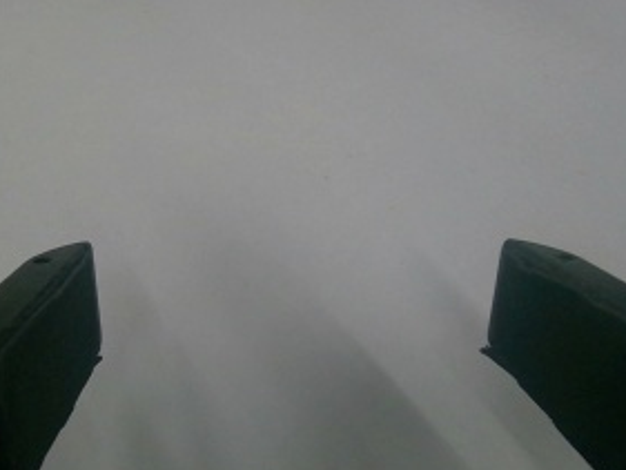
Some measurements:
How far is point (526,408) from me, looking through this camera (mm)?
Approximately 127 millimetres.
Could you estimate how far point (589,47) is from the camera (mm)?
228 millimetres, roughly.
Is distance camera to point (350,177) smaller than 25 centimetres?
Yes
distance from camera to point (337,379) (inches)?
Somewhere near 4.8 inches.
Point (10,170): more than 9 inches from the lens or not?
No
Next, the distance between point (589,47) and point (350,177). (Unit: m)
They're about 0.144 metres apart.
